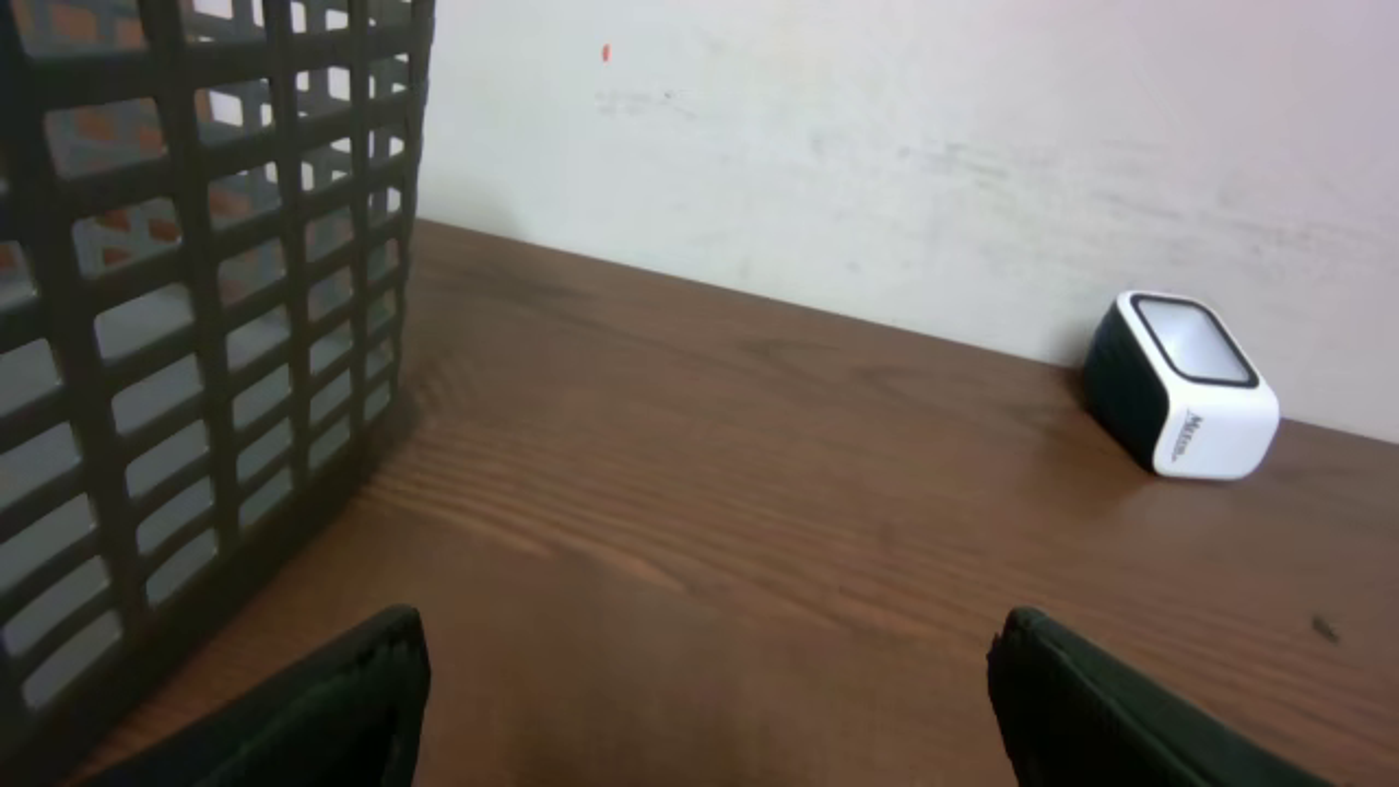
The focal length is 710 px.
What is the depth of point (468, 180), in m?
0.609
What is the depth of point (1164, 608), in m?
0.361
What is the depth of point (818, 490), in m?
0.401
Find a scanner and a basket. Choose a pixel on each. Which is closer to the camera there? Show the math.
Scanner: at (1183, 383), depth ≈ 45.0 cm
Basket: at (197, 285), depth ≈ 19.5 cm
Depths: 19.5 < 45.0
Answer: basket
